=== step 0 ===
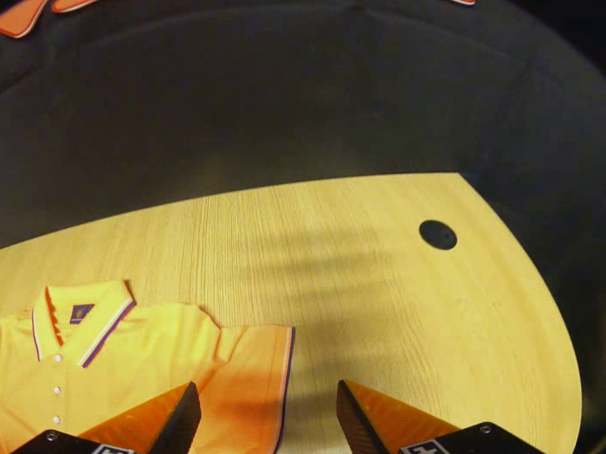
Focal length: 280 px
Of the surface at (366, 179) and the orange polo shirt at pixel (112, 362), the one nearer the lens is the orange polo shirt at pixel (112, 362).
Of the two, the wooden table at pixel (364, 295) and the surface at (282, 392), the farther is the wooden table at pixel (364, 295).
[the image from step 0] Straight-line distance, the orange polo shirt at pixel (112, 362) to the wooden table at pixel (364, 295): 26.6 cm.
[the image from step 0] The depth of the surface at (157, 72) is 21.4 cm.
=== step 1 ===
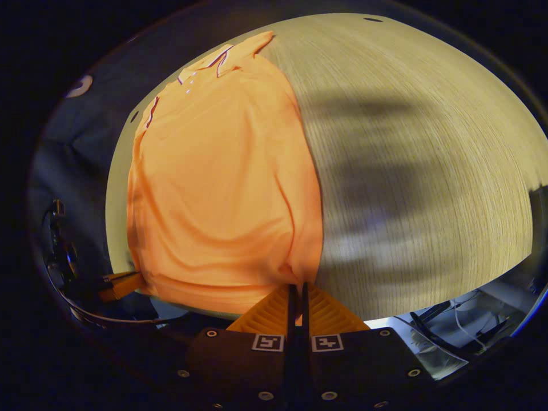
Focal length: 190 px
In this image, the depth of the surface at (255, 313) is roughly 9.3 cm.
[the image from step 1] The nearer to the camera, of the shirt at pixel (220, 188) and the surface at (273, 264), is the surface at (273, 264).
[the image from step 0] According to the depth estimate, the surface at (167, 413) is 8.5 cm from the camera.
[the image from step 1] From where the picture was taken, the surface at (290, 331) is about 7.3 cm away.
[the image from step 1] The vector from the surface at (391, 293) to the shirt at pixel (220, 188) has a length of 18.9 cm.
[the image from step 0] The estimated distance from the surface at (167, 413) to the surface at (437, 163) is 48.7 cm.
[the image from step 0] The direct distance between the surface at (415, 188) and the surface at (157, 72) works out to 38.6 cm.
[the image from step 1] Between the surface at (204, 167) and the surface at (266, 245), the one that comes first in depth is the surface at (266, 245).
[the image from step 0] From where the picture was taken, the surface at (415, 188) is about 40.7 cm away.
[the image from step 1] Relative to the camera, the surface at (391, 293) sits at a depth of 10.8 cm.
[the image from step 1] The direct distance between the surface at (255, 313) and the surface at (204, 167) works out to 16.7 cm.
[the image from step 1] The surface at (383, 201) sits 11.9 cm from the camera.
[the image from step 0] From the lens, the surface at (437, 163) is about 41.5 cm away.
